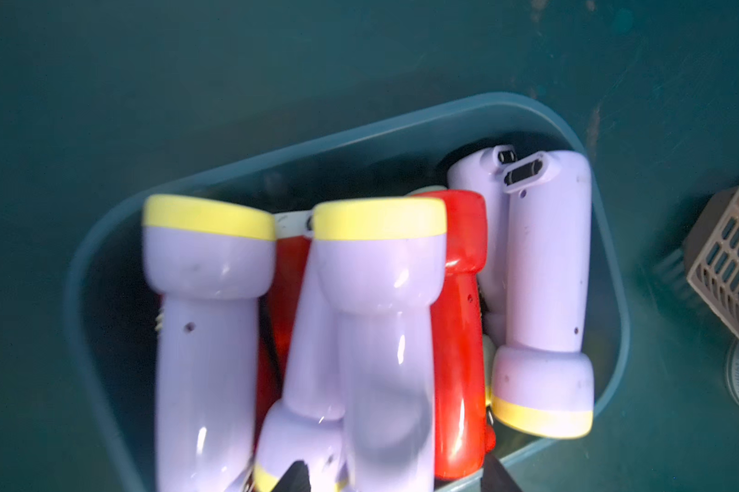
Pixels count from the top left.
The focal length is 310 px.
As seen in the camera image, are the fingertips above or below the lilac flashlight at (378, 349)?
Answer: In the camera image, the fingertips are below the lilac flashlight at (378, 349).
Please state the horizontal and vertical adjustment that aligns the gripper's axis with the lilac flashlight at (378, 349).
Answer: The move is 1 centimetre to the left and 2 centimetres up.
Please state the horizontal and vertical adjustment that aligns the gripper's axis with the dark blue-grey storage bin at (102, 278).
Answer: The move is 12 centimetres to the left and 3 centimetres up.
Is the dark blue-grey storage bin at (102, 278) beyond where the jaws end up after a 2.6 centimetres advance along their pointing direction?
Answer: Yes.
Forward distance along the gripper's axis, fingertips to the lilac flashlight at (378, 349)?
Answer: 2 centimetres more.
